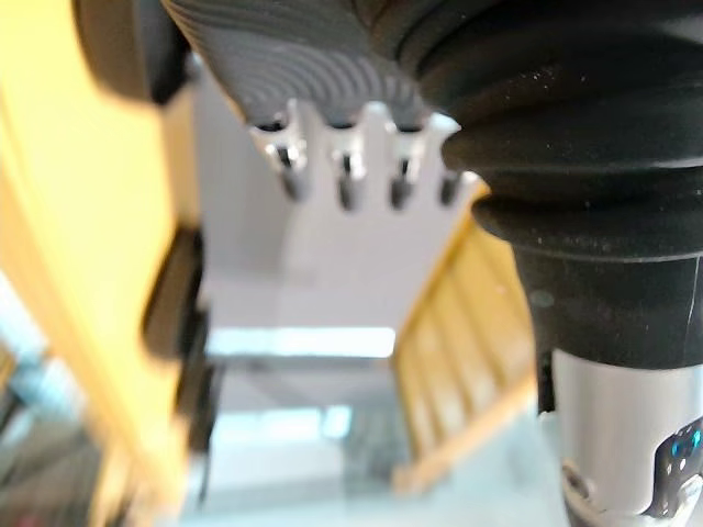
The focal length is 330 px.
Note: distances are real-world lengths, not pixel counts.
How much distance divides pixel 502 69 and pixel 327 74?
50mm

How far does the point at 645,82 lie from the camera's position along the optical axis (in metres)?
0.045

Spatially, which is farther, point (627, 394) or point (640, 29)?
point (627, 394)

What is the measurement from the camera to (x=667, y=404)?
70mm

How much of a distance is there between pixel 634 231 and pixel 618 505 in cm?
7.1

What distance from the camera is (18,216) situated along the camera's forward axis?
140 millimetres

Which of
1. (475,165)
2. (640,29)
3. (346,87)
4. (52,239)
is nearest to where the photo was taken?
(640,29)

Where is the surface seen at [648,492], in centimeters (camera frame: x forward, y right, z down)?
(7.5, 6.5, 5.0)

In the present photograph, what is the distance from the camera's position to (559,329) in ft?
0.257

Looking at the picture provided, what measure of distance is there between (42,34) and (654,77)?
171 millimetres

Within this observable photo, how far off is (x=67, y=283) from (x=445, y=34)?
219 millimetres

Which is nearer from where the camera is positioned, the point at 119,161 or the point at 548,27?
the point at 548,27

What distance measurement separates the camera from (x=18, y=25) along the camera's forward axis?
0.101m

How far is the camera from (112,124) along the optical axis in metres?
0.167

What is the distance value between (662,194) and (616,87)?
0.019 meters

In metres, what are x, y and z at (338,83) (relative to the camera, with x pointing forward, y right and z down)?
(0.091, -0.006, -0.052)

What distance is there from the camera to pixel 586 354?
0.076 metres

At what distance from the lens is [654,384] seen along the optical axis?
6.9 cm

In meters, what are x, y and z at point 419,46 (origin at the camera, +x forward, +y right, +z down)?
(0.057, 0.010, -0.038)

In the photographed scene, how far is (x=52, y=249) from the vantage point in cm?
16.0

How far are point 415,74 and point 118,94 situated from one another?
17.1 cm

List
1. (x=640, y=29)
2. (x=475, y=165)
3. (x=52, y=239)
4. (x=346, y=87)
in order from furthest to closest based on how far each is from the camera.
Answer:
(x=52, y=239) > (x=346, y=87) > (x=475, y=165) > (x=640, y=29)
